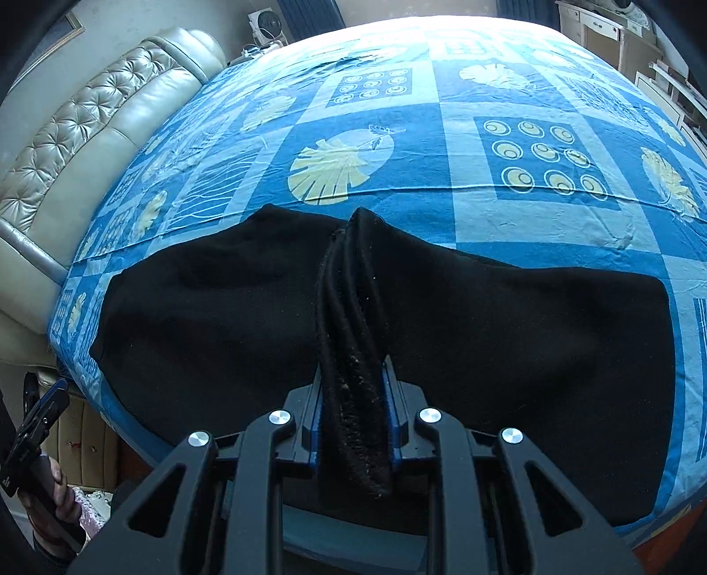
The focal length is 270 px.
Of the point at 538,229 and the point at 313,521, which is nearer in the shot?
the point at 313,521

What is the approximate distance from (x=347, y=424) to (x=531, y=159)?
0.280 metres

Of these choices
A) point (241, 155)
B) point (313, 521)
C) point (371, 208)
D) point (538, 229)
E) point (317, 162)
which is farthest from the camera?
point (241, 155)

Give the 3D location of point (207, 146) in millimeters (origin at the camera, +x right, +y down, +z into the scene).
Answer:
(-313, -318, 442)

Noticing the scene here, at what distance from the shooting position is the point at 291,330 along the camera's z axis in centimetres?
18.0

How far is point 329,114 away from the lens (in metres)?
0.333

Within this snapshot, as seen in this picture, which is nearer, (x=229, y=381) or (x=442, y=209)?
(x=229, y=381)

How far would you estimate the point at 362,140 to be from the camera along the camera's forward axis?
277mm

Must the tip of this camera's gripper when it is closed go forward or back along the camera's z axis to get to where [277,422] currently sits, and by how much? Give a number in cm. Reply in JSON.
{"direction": "back", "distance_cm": 5.9}

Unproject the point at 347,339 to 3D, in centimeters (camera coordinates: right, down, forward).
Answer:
(-0.4, 1.8, 11.3)

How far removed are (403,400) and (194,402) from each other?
0.585ft

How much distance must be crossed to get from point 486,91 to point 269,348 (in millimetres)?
427

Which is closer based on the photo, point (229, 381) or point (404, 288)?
point (404, 288)

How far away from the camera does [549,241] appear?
166 mm

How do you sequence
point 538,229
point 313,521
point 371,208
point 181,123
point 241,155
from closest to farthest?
point 313,521
point 538,229
point 371,208
point 241,155
point 181,123

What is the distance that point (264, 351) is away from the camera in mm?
179

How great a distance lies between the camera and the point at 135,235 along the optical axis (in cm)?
38.4

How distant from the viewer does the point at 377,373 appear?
0.105 m

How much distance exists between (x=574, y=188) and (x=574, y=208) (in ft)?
0.093

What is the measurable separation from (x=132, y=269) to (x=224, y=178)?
0.186 m

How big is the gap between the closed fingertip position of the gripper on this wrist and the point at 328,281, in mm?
46

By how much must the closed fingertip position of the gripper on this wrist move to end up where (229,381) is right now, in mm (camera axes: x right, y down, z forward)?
(-94, 25, 47)

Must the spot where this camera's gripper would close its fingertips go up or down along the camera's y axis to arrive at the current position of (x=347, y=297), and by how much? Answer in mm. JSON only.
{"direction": "up", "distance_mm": 37}

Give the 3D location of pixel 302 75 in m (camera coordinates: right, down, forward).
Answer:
(-0.130, -0.539, 0.484)

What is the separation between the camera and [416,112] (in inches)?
11.05

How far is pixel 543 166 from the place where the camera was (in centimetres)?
19.5

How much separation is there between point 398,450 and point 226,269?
0.681 feet
